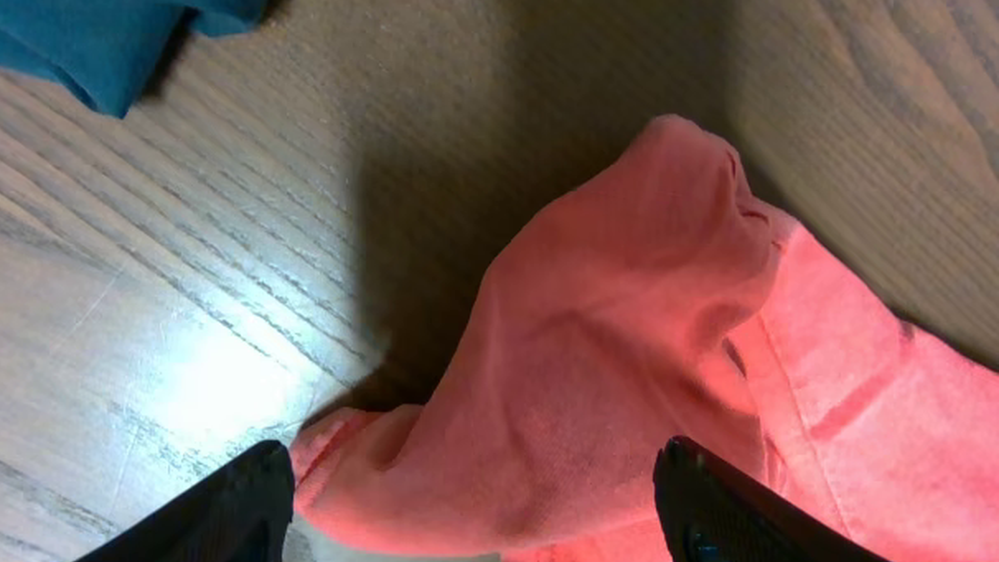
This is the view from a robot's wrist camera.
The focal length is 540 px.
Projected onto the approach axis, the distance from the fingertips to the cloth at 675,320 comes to 5 cm.
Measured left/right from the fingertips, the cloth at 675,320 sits 5 cm to the right.
